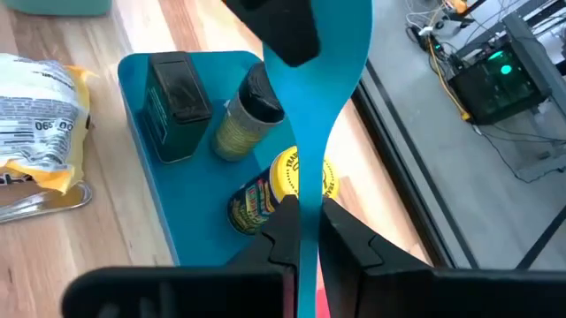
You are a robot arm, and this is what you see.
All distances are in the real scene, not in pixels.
The vector from the spot at (345, 110) to the spot at (168, 107) has a length of 26.8 cm.
The distance between the lens and the spot at (168, 107) is 19.9 cm.
The front-to-back separation from the spot at (155, 141) back to the spot at (345, 110) is 14.9 cm.
The distance between the lens and the spot at (85, 50) is 26.7 cm.
As far as I can tell, the spot at (83, 147) is 23.7 cm from the camera.
Along the camera's viewing axis, the spot at (508, 71) is 212.9 cm out.
In this image, the depth of the spot at (57, 45) is roughly 25.7 cm.
